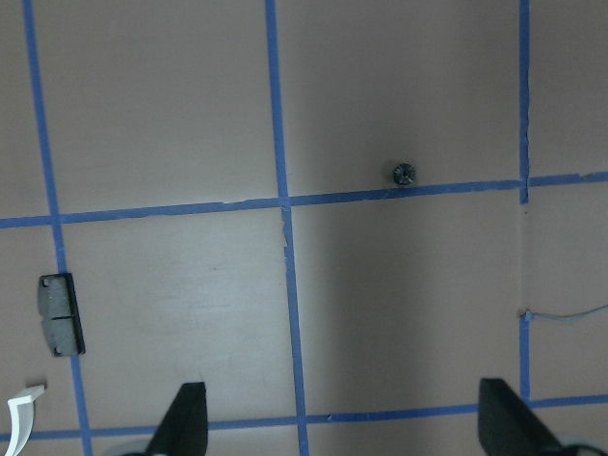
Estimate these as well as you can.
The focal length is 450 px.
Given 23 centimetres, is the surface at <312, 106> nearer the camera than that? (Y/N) N
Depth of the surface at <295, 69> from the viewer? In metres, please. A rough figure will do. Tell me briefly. The z-distance from the camera to the surface at <295, 69> is 0.44 metres.
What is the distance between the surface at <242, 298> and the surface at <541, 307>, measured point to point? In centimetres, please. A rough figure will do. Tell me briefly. From the surface at <242, 298> to the surface at <541, 307> it is 32 centimetres.
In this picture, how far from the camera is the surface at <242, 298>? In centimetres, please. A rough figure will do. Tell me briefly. The camera is separated from the surface at <242, 298> by 47 centimetres.
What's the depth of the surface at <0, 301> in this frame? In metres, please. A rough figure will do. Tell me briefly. In camera coordinates, the surface at <0, 301> has a depth of 0.48 metres.
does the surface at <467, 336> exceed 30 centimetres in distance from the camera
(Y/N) Y
